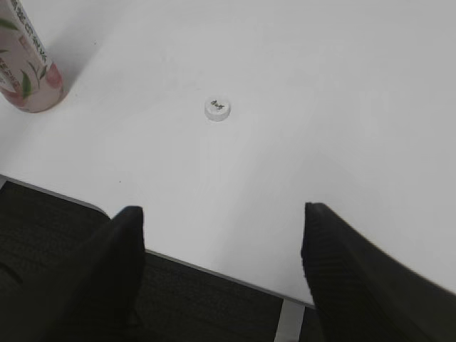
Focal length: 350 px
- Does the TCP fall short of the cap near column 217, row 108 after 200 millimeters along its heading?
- yes
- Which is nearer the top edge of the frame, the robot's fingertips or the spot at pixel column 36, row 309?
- the robot's fingertips
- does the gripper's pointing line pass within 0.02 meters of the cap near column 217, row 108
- no
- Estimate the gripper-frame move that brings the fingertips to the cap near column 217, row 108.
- left by 5 millimeters, down by 43 millimeters and forward by 295 millimeters
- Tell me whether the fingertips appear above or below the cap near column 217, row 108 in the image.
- below
